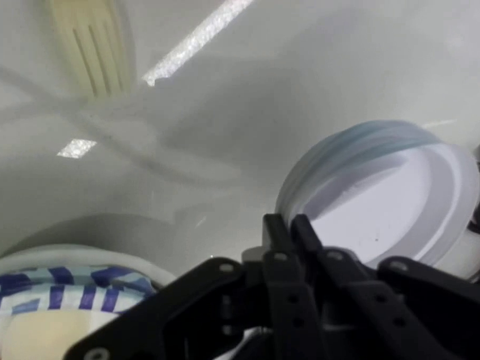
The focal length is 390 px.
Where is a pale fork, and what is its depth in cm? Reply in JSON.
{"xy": [93, 48], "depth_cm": 17.3}
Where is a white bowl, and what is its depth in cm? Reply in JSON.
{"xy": [379, 203], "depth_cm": 17.6}
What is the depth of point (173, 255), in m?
0.240
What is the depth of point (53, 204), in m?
0.198
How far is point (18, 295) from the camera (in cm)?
13.5
